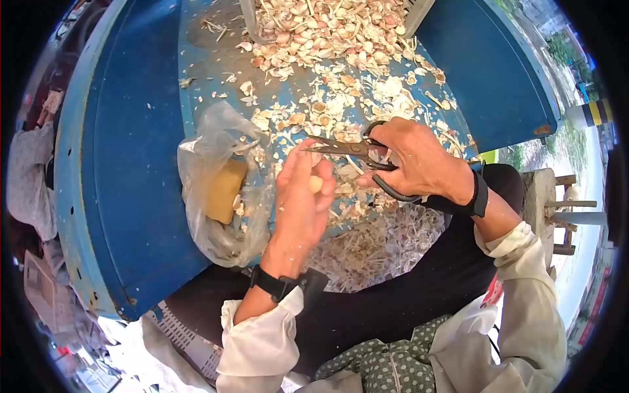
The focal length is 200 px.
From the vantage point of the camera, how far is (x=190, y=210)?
0.22 meters

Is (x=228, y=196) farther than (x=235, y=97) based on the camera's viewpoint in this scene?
No

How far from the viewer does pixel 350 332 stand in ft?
0.91

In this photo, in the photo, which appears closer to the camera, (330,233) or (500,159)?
(330,233)

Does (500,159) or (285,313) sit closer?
(285,313)

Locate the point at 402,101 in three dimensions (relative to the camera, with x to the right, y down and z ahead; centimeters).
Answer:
(17.5, -19.0, 34.4)

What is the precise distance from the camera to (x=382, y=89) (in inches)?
13.62

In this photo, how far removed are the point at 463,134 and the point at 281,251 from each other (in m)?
0.46

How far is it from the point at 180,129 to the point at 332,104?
29.3 cm

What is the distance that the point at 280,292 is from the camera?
0.708ft

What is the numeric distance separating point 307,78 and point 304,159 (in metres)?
0.21

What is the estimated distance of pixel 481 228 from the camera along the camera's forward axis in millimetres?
211

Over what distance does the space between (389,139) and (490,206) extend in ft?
0.54

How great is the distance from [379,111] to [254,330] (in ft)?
1.32

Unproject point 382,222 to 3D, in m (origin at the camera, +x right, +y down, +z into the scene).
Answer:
(0.188, 0.074, 0.534)

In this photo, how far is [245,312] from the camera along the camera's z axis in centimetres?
20.8

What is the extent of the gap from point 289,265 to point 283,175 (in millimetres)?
110

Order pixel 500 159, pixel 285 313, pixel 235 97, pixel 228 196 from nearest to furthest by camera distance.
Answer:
pixel 285 313
pixel 228 196
pixel 235 97
pixel 500 159

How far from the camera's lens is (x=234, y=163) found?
11.81 inches

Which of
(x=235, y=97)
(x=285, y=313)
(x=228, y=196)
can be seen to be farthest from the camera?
(x=235, y=97)

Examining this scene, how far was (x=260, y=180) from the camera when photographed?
31.8 centimetres

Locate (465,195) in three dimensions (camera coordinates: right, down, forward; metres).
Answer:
(0.185, 0.000, 0.197)

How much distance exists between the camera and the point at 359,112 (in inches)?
13.53
